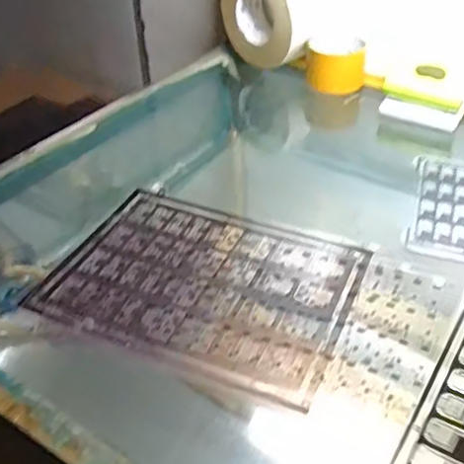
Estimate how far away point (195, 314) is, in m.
0.48
